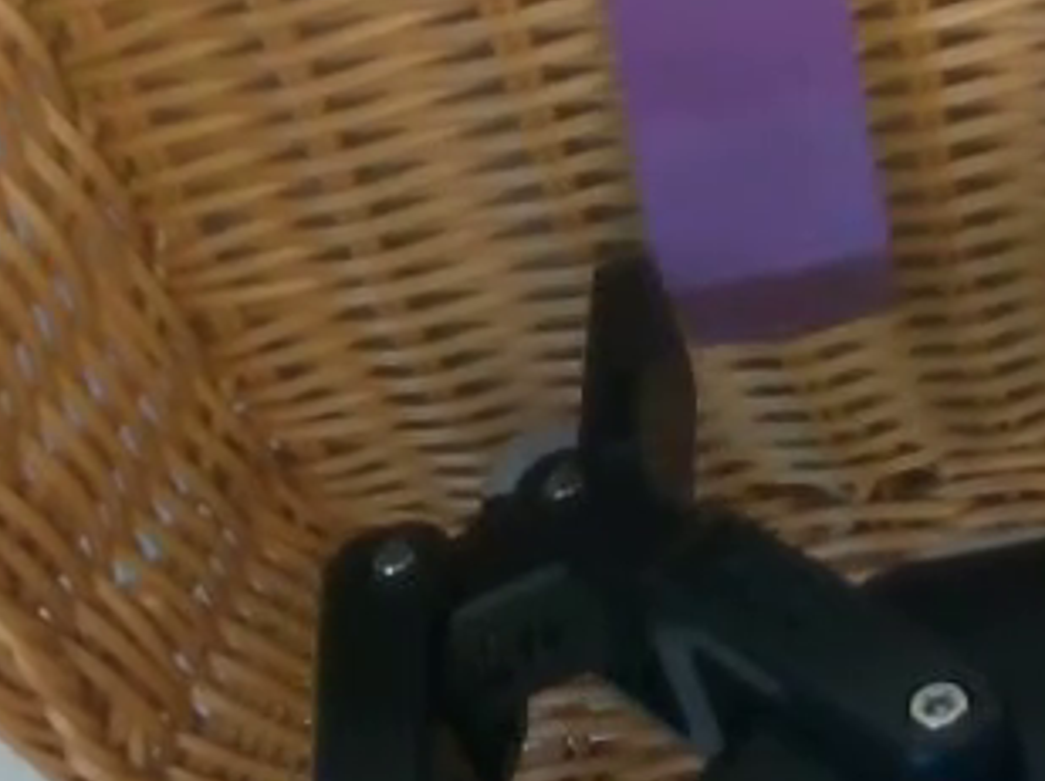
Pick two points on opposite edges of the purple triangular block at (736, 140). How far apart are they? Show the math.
Actual size ≈ 3.1 cm
Edge pixels: (632, 160), (868, 115)
Size in pixels = √((868 − 632)² + (160 − 115)²) = 240 px
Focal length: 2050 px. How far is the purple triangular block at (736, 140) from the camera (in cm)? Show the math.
Distance from the camera = focal length × actual size ÷ size in pixels = 2050 × 3.1 ÷ 240 = 26.5 cm
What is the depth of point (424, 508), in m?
0.325
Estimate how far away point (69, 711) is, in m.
0.291
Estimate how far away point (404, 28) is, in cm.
27.3
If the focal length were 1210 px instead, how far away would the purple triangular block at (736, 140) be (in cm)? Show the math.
Distance from the camera = focal length × actual size ÷ size in pixels = 1210 × 3.1 ÷ 240 = 15.6 cm
